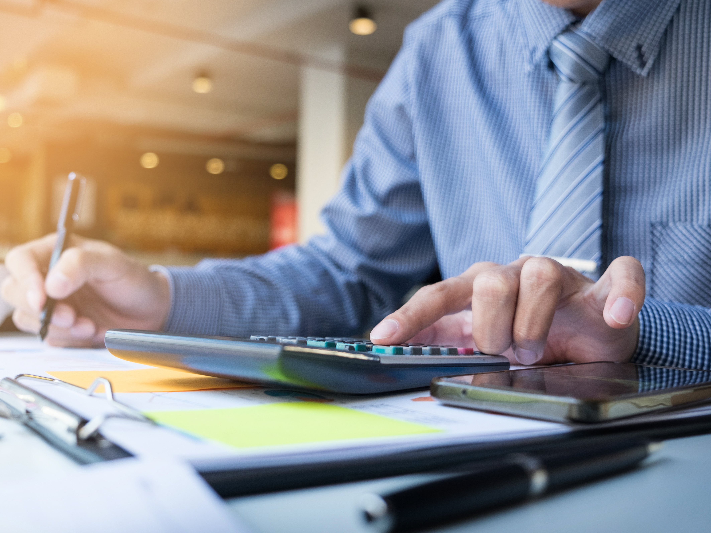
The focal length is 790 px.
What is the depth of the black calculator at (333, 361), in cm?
41.4
